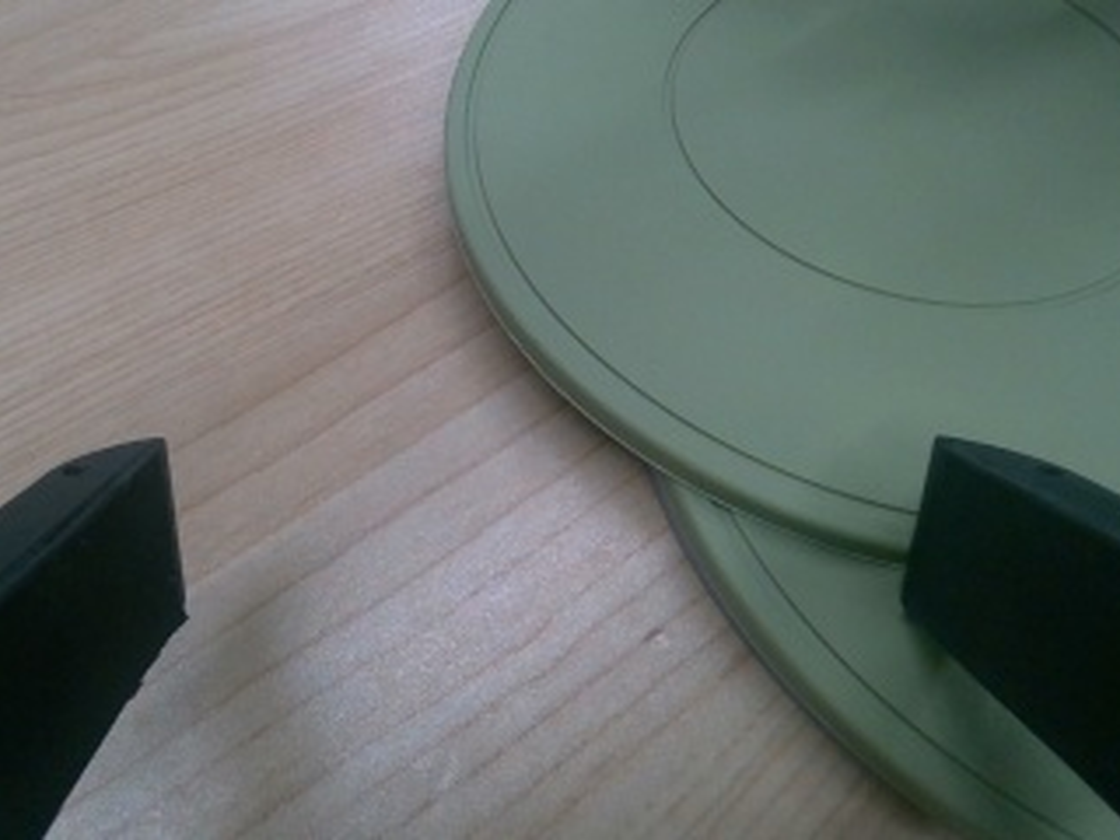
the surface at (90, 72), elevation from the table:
0 millimetres
